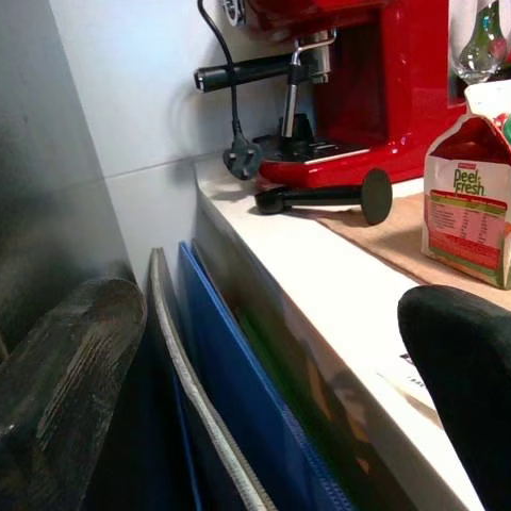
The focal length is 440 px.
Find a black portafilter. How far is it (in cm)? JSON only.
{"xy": [373, 194], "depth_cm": 35.9}
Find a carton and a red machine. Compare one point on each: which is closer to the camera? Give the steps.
Carton: at (498, 212), depth ≈ 23.0 cm
Red machine: at (373, 55), depth ≈ 47.1 cm
Compare the depths: 23.0 < 47.1
Closer to the camera: carton
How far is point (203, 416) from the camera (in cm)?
29.4
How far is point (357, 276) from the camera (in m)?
0.29
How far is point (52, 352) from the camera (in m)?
0.07
